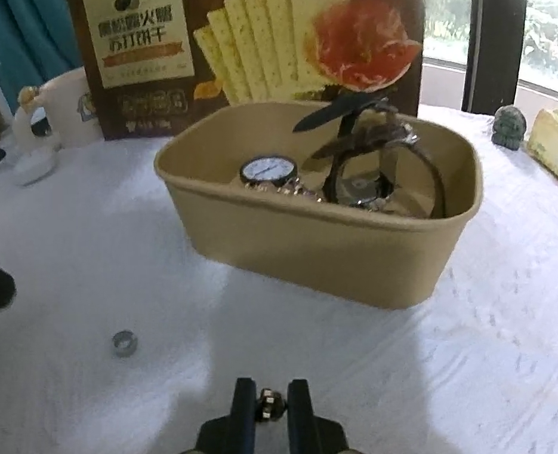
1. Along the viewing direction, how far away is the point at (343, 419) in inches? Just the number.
4.9
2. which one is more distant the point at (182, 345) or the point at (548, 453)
point at (182, 345)
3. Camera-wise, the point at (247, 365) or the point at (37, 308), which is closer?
point at (247, 365)
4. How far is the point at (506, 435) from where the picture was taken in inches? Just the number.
4.2
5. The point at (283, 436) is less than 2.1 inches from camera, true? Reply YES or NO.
NO
